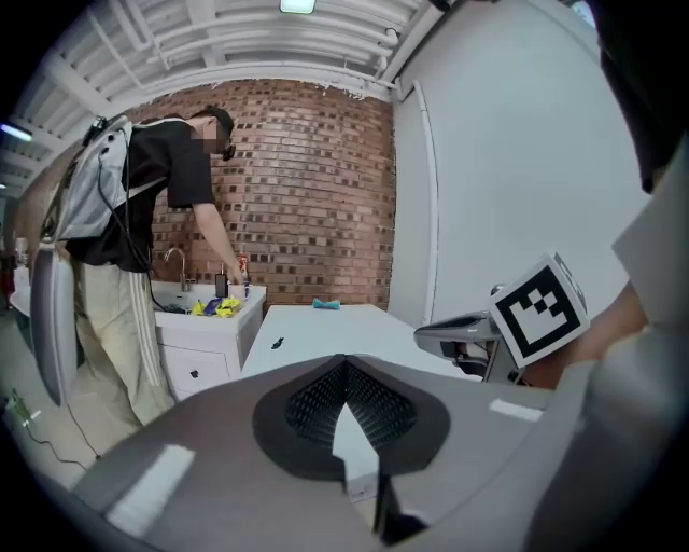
Query: How far is the point at (206,373) from me, looking through this camera? Answer in metres. Digits only.
Result: 0.452
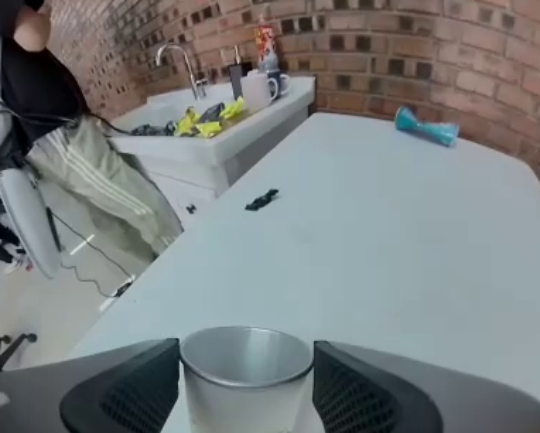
Query: How far is the point at (127,179) from me, looking through this camera? Answer in metres. Digits only.
Result: 0.618
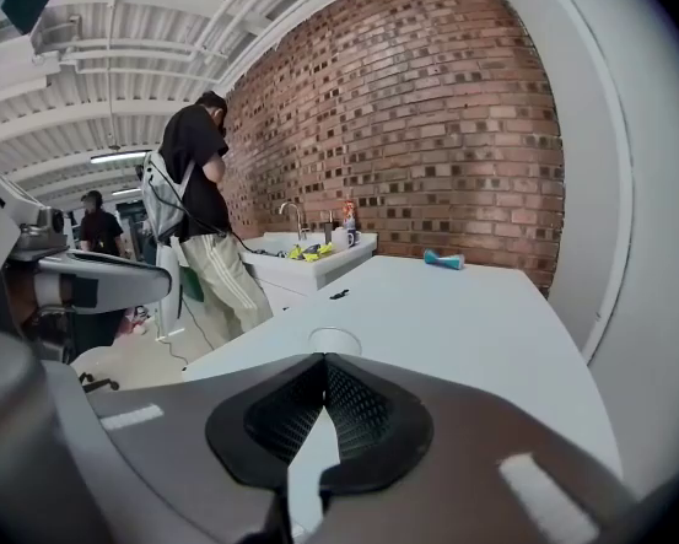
Query: How far is the point at (424,146) from me, looking through this camera? Answer in metres. Digits only.
Result: 0.683
